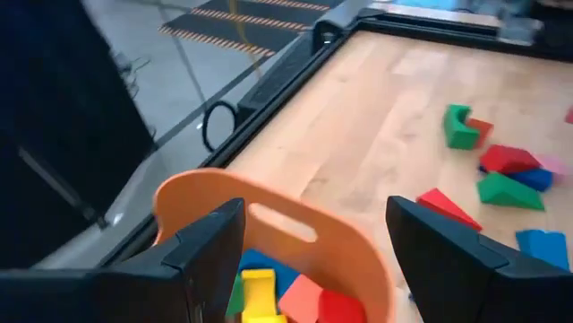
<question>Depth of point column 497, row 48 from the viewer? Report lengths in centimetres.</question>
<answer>55.7 centimetres or so.</answer>
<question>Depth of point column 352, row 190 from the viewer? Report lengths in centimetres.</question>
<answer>35.4 centimetres or so.</answer>
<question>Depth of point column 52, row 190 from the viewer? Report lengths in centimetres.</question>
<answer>111.2 centimetres or so.</answer>
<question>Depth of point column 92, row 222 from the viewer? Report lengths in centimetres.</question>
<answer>129.1 centimetres or so.</answer>
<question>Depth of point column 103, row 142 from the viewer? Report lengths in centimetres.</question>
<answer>131.7 centimetres or so.</answer>
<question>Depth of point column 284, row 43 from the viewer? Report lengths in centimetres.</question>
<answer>251.1 centimetres or so.</answer>
